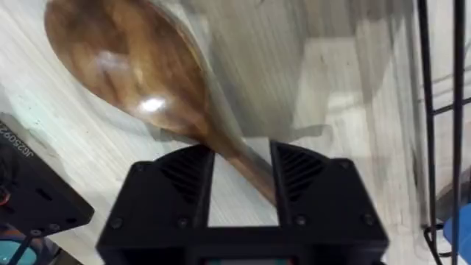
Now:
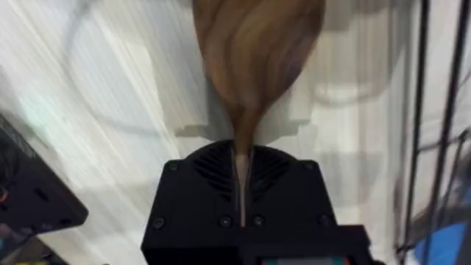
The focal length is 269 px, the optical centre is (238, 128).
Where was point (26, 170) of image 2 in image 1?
[26, 169]
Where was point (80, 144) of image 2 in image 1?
[75, 139]
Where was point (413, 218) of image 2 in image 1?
[437, 193]
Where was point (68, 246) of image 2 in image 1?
[80, 247]
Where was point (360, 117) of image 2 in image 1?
[364, 82]
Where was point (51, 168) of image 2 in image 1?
[50, 166]
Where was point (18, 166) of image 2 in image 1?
[17, 166]
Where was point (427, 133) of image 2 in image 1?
[439, 95]
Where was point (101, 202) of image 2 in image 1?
[105, 198]
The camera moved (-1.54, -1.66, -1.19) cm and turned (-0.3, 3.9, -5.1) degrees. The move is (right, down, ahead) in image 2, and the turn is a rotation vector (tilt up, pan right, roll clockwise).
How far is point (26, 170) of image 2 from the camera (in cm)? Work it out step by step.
Same point in image 1: (26, 169)
Lens distortion: small
Corrected for the turn = (26, 169) rotated by (0.3, -3.9, 5.1) degrees = (-8, 149)
Parallax in x = -8 - 26 = -34 px
Pixels from centre = -8 - 238 = -246 px
Depth = (focal length · move right - pixels from centre · move ahead) / parallax = (269 · (-1.54) - (-246) · (-1.19)) / (-34) = (-414.26 - 292.74) / (-34) = -707 / (-34) = 20.8 cm
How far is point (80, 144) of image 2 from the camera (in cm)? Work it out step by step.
Same point in image 1: (75, 139)
Lens distortion: small
Corrected for the turn = (75, 139) rotated by (0.3, -3.9, 5.1) degrees = (49, 122)
Parallax in x = 49 - 80 = -31 px
Pixels from centre = 49 - 238 = -189 px
Depth = (focal length · move right - pixels from centre · move ahead) / parallax = (269 · (-1.54) - (-189) · (-1.19)) / (-31) = (-414.26 - 224.91) / (-31) = -639.17 / (-31) = 20.6 cm
